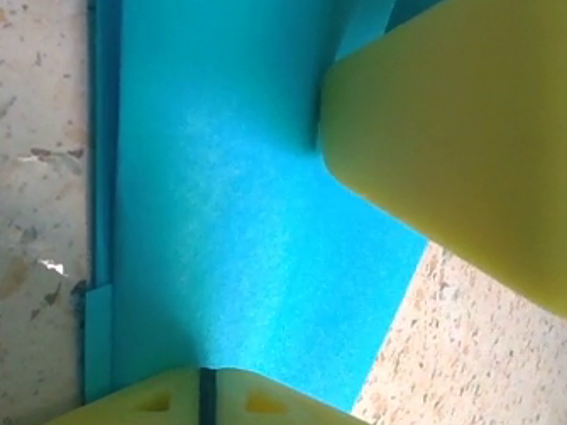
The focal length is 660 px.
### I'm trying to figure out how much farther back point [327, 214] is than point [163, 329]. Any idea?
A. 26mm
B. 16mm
A

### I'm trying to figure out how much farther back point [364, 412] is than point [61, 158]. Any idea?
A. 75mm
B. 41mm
A

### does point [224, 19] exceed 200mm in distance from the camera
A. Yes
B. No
B

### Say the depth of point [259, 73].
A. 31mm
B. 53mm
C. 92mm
C

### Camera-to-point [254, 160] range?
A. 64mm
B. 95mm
B

